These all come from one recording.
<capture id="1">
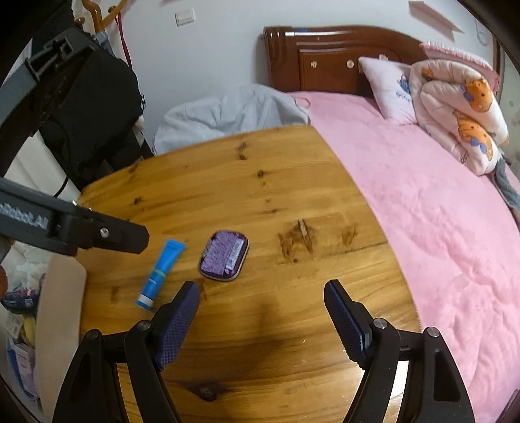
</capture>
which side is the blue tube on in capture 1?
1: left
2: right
1: left
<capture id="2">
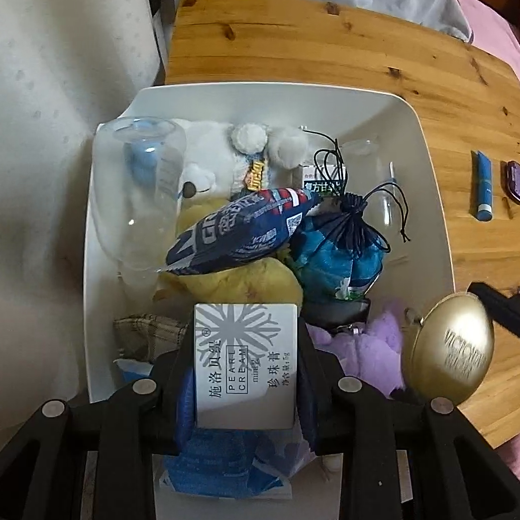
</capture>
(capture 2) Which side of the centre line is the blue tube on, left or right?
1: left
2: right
2: right
